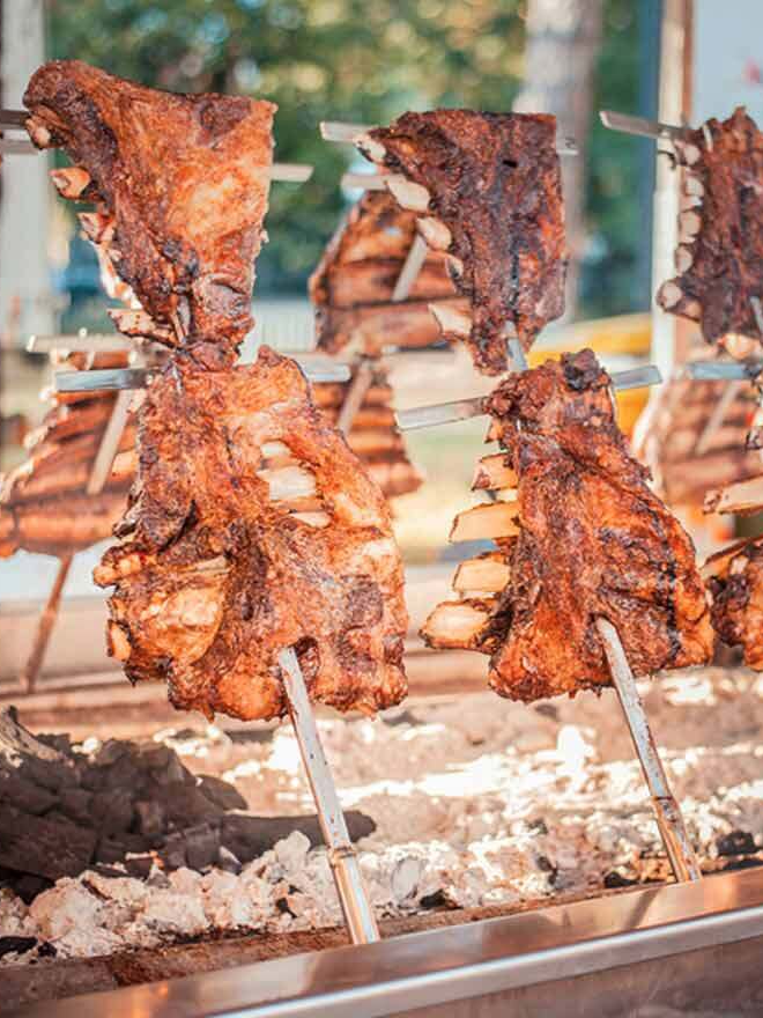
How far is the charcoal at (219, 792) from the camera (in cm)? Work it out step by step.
Opposite edges: (199, 775), (245, 810)
Physical size ~ 14.6 cm
Size in the image = sqrt((245 - 199)**2 + (810 - 775)**2) = 58 px
Focal length ~ 1510 px
Depth = focal length * physical size / size in the image = 1510 * 14.6 / 58 = 380.1 cm
